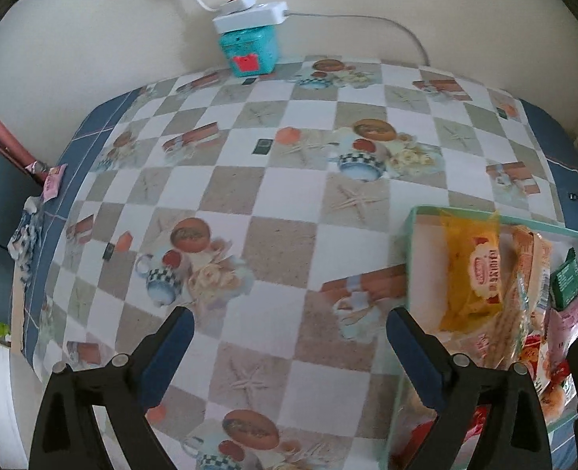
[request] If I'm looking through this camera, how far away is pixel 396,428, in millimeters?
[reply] about 132 mm
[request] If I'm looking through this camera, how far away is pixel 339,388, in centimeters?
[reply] about 16.6 cm
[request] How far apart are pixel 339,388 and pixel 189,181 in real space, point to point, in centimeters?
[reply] about 27.4 cm
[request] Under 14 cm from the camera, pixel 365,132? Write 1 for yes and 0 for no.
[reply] 0
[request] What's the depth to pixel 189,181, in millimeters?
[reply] about 276 mm
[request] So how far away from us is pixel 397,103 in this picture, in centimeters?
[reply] about 27.6 cm
